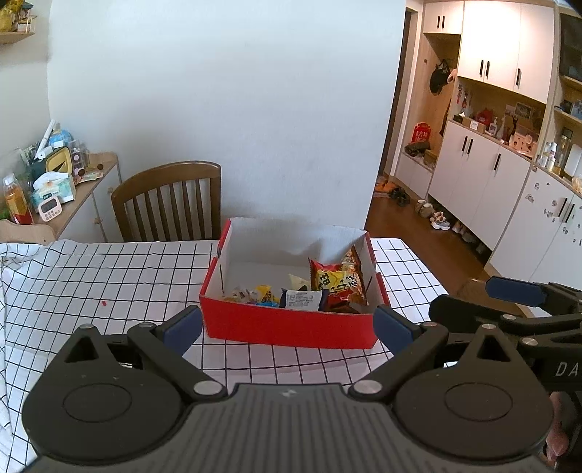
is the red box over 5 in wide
Yes.

